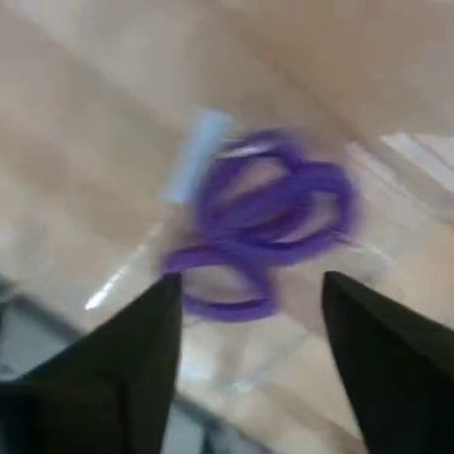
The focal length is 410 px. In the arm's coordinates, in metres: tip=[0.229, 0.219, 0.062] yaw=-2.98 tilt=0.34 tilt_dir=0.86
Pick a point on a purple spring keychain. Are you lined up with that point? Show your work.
Purple spring keychain: at (244, 246)
Where the gripper would land: (288, 193)
Offset right in the image ≈ -0.015 m
Offset up in the image ≈ -0.024 m
Image right, in the arm's axes = (cos(yaw), sin(yaw)) = (cos(-2.98), sin(-2.98)) = (-0.987, -0.161)
Image up, in the arm's axes = (-sin(yaw), cos(yaw)) = (0.161, -0.987)
Move = offset right × image right + offset up × image up = -0.015 × (-0.987, -0.161) + (-0.024) × (0.161, -0.987) = (0.011, 0.026) m
Goal = tip + move = (0.229, 0.219) + (0.011, 0.026) = (0.240, 0.245) m
Length of the move = √(0.011² + 0.026²) = 0.028 m
Lined up (within 0.02 m)? 0.028 ≥ 0.02, so no
